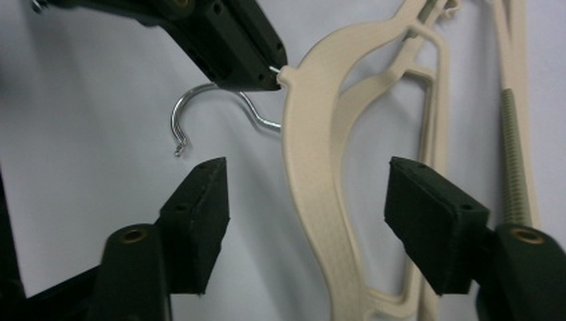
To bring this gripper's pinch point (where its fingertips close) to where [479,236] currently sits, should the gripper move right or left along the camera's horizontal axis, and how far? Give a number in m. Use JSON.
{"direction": "right", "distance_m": 0.039}

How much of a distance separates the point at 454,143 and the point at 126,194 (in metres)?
0.193

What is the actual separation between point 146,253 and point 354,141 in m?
0.138

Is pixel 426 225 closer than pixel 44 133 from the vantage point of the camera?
Yes

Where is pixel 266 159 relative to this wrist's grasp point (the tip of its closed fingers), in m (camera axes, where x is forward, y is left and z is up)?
(0.052, 0.018, 0.009)

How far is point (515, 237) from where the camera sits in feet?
0.215

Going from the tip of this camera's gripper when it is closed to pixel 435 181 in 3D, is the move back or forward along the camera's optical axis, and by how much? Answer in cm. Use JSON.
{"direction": "back", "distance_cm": 2.9}

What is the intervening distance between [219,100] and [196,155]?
0.039 meters

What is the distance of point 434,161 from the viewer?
172mm

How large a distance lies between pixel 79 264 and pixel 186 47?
11.1 centimetres

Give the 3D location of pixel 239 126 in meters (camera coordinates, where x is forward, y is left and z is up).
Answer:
(0.172, 0.025, 0.021)

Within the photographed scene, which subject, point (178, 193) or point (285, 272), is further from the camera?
point (285, 272)

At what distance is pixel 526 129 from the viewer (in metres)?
0.188

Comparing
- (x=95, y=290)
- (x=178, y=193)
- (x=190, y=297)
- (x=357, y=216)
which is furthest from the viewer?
(x=357, y=216)

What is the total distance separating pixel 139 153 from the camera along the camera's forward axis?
0.523 feet

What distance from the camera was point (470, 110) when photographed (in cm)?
19.1

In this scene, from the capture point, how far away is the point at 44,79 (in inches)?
6.85

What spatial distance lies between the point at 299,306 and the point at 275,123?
0.324 feet

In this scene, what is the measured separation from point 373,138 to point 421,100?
0.047m

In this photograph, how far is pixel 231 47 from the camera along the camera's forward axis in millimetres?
99

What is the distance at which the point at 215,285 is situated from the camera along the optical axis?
135 millimetres

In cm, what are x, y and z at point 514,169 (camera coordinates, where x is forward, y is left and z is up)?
(17.0, -13.8, -0.5)

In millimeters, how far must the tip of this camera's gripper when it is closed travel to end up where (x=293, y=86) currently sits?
38

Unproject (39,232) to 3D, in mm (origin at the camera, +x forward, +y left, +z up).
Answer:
(138, 117, -34)

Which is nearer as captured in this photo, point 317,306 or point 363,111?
point 317,306

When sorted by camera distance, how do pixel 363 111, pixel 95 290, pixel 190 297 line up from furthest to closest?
pixel 363 111
pixel 190 297
pixel 95 290

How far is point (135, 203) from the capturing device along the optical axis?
0.485 feet
